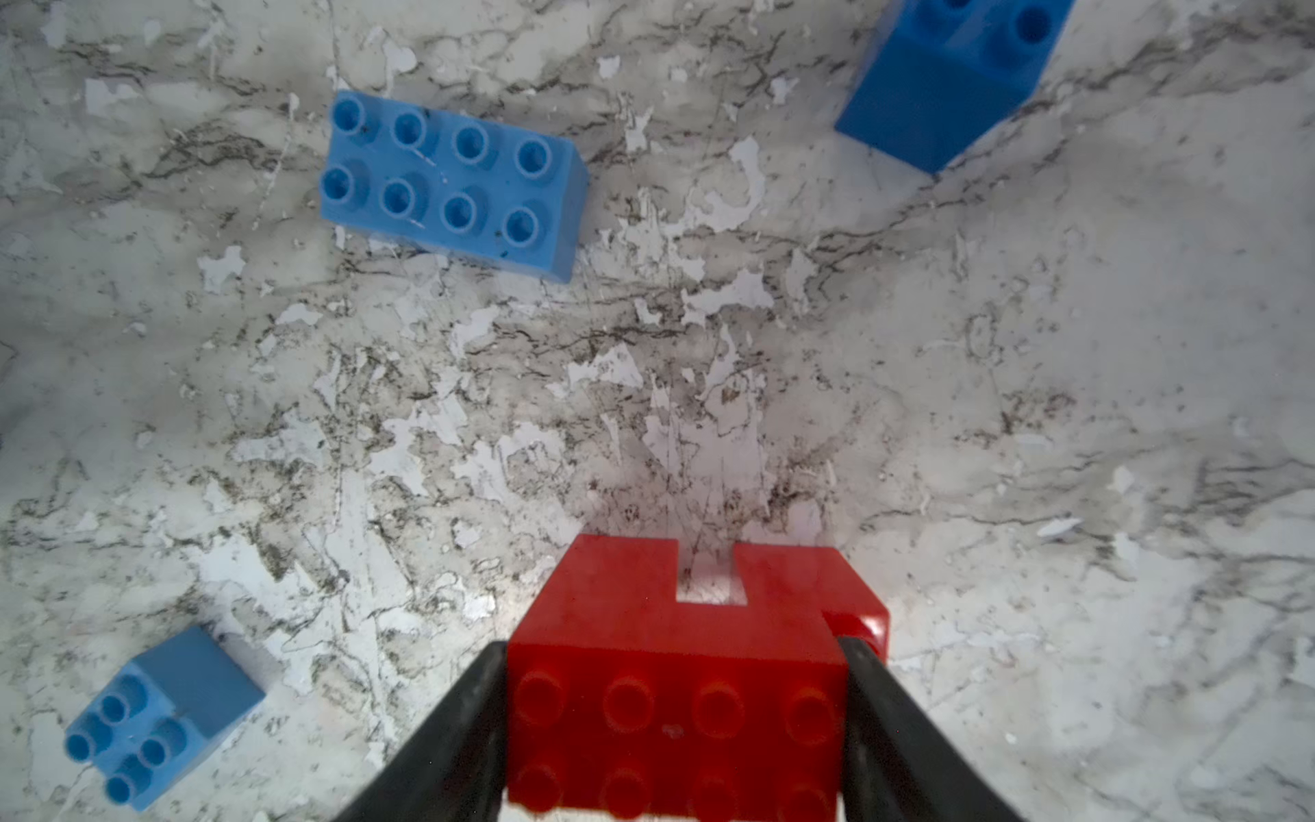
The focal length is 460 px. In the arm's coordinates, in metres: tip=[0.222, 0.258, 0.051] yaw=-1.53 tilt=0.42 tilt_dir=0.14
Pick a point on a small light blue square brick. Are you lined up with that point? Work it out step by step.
Small light blue square brick: pixel (468, 186)
Where the gripper would land: (663, 672)
Error right in the image ≈ -0.053 m
Error up in the image ≈ 0.102 m
Image right, in the arm's axes = (cos(yaw), sin(yaw)) = (cos(-1.53), sin(-1.53)) = (0.041, -0.999)
Image up, in the arm's axes = (-sin(yaw), cos(yaw)) = (0.999, 0.041)
Move = error right × image right + error up × image up = -0.053 × (0.041, -0.999) + 0.102 × (0.999, 0.041) = (0.100, 0.057) m
New position = tip + move = (0.222, 0.258) + (0.100, 0.057) = (0.322, 0.315) m
Distance to move = √(0.100² + 0.057²) = 0.115 m
Lined up (within 0.02 m)? 0.115 ≥ 0.02, so no
